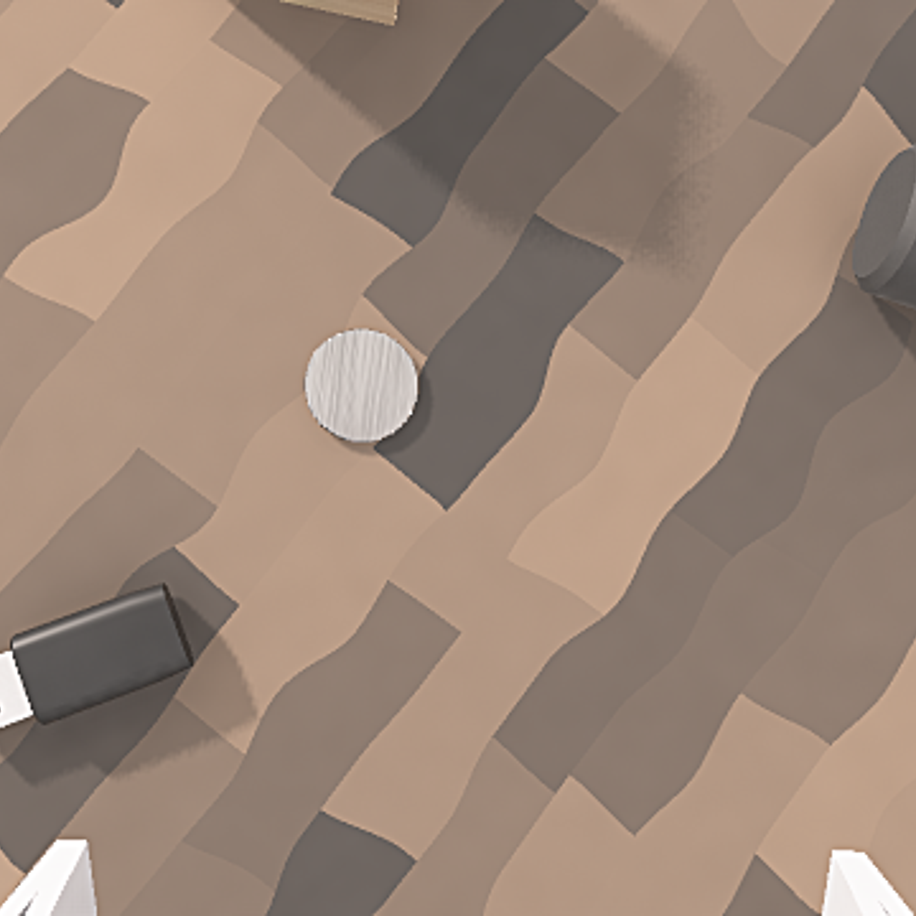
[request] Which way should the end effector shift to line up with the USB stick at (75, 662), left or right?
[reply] left
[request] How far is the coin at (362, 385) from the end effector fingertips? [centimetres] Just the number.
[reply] 12.1
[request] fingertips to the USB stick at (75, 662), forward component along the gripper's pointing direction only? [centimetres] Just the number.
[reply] 8.4
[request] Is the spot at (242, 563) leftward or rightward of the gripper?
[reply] left
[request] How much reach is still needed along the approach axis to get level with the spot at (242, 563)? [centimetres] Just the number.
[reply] 10.3
